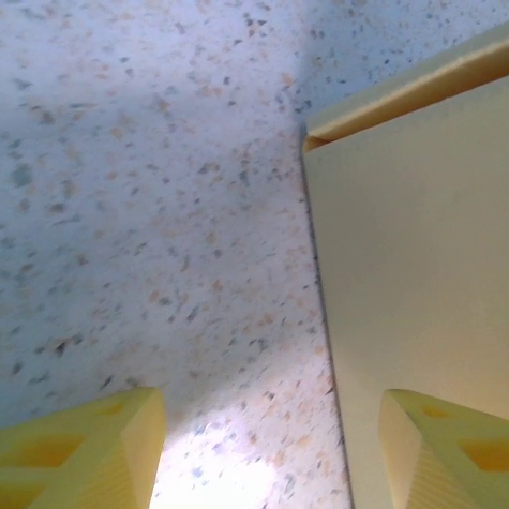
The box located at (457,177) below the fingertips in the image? no
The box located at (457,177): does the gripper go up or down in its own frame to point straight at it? up
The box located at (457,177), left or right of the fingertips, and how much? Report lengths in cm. 3.8 centimeters to the right
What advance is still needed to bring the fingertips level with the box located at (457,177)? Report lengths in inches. 0.7 inches
